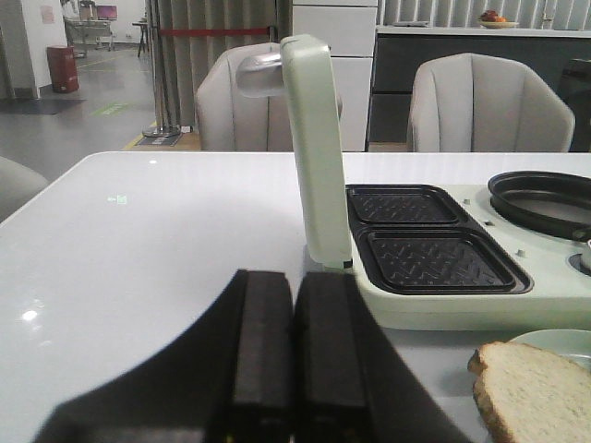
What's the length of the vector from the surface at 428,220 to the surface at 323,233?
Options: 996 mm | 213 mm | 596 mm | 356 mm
213 mm
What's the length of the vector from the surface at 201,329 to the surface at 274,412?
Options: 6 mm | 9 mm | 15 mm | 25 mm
25 mm
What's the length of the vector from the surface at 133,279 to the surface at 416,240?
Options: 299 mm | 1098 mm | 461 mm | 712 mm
299 mm
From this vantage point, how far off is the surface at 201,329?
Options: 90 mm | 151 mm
90 mm
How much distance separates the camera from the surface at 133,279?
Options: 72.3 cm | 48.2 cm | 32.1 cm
48.2 cm
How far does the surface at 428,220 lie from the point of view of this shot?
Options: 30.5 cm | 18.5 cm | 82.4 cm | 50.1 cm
50.1 cm
